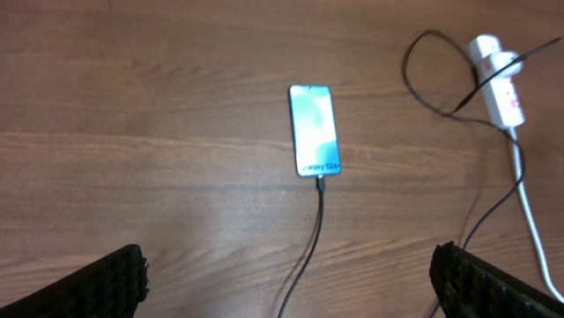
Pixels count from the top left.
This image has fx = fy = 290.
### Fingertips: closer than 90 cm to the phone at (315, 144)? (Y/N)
Y

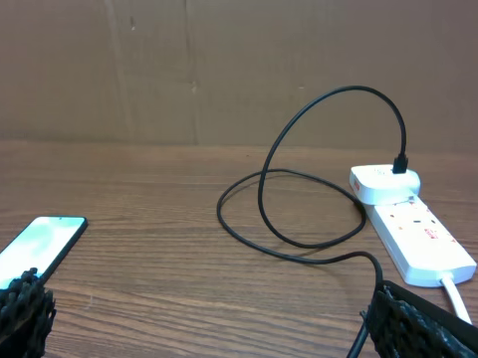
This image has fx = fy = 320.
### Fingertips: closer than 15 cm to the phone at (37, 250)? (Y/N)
N

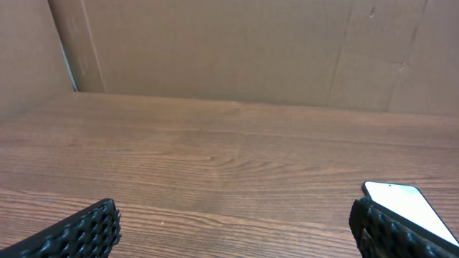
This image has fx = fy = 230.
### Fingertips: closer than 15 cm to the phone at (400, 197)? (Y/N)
N

